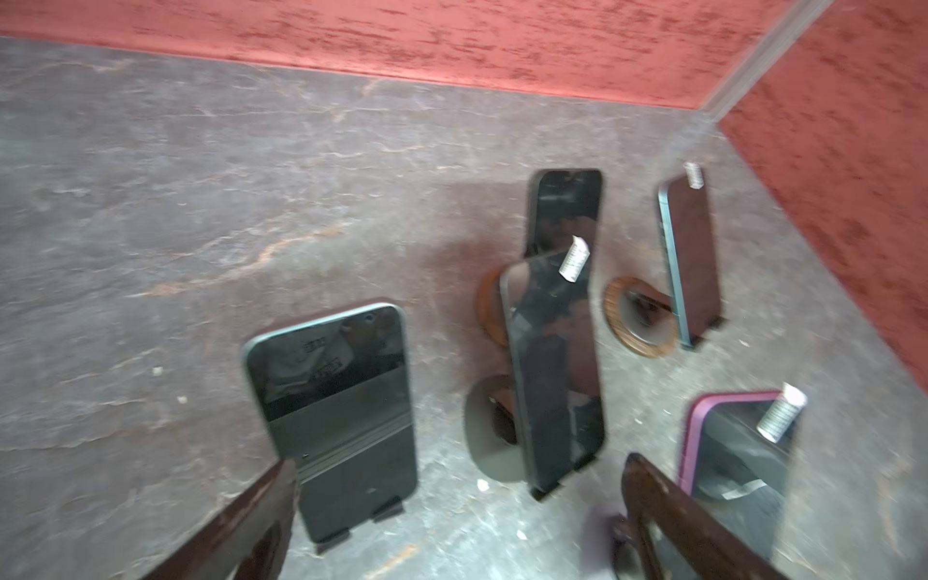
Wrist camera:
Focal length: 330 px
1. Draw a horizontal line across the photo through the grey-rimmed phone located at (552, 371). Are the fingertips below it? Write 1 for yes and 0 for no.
1
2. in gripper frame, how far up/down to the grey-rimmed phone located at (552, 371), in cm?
5.4 down
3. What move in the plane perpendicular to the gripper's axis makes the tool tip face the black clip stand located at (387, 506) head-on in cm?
4.7 left and 13.2 down
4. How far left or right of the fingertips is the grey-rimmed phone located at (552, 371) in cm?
6.2 right
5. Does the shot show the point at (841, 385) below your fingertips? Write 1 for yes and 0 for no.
0
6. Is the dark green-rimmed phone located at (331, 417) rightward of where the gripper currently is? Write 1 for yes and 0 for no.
0
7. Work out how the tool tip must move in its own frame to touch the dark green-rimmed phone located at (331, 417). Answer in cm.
6.4 left, 4.2 down and 6.1 forward
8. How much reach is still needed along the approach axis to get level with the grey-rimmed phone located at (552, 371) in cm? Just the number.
10.7
